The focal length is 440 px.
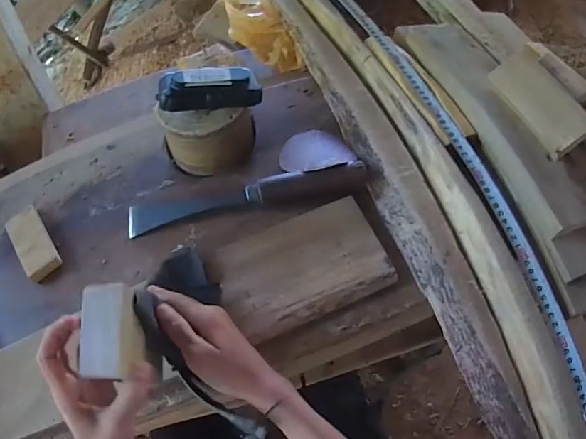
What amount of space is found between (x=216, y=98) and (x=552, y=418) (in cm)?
46.1

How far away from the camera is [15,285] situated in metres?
0.430

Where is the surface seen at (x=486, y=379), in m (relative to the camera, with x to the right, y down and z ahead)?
(0.189, 0.144, 0.372)

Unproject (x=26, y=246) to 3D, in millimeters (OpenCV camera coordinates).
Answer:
(-302, 21, 435)

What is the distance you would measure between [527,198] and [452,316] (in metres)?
0.162

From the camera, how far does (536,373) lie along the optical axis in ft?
1.162

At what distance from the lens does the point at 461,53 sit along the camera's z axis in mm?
514

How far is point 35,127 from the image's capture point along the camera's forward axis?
723mm

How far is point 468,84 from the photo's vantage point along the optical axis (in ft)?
1.628

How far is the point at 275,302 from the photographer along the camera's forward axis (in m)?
0.411

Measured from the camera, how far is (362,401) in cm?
57.0

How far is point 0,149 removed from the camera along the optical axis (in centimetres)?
72.1

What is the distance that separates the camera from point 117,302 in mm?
291

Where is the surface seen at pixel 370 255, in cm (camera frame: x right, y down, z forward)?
(7.8, 3.5, 43.8)

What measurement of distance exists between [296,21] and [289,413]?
55.1 cm
